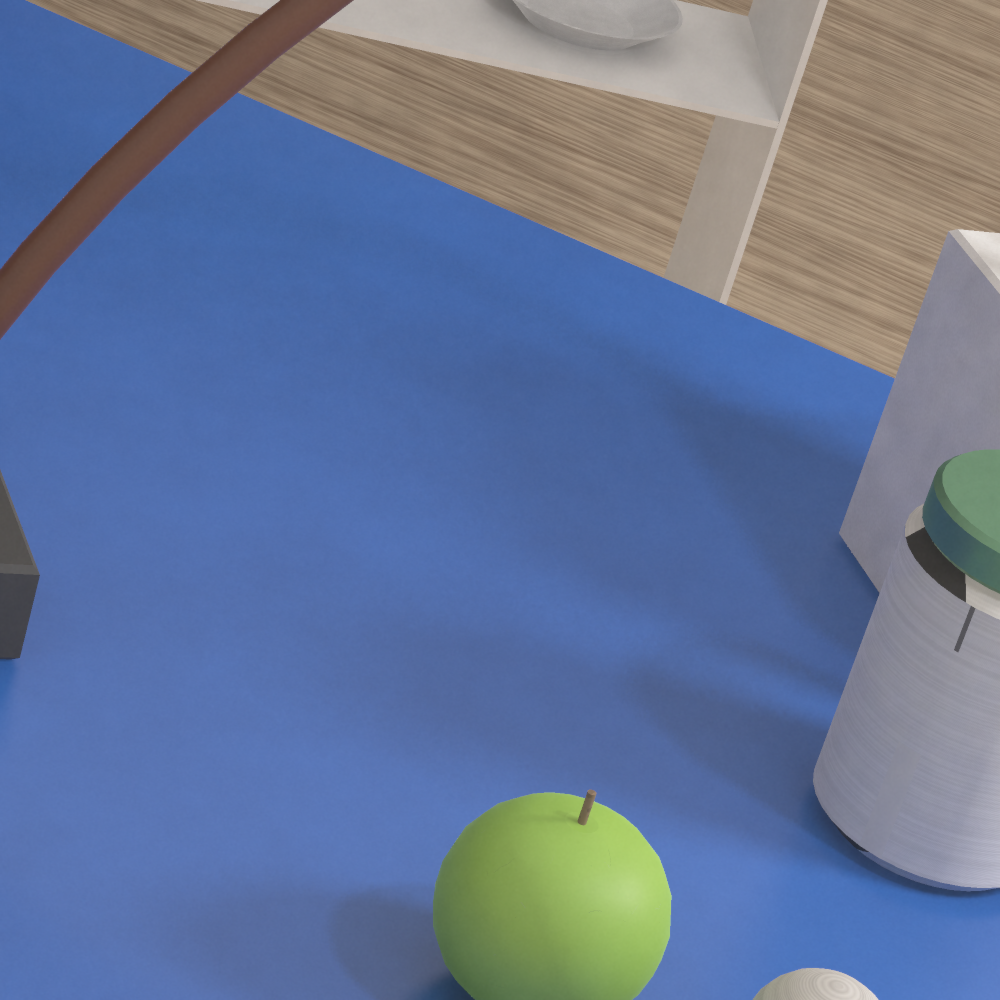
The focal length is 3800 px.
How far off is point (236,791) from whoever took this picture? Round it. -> Measured from the camera, point (236,791) is 43 inches away.
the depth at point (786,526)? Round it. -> Relative to the camera, point (786,526) sits at a depth of 52 inches.
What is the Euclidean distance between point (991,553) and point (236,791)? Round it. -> Taking depth into account, point (991,553) and point (236,791) are 9 inches apart.
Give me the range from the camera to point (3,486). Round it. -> The distance from the camera to point (3,486) comes out to 45 inches.
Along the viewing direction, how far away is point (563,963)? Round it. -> The range from the camera to point (563,963) is 40 inches.
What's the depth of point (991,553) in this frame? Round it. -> Measured from the camera, point (991,553) is 43 inches away.
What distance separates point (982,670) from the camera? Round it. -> The distance from the camera to point (982,670) is 44 inches.
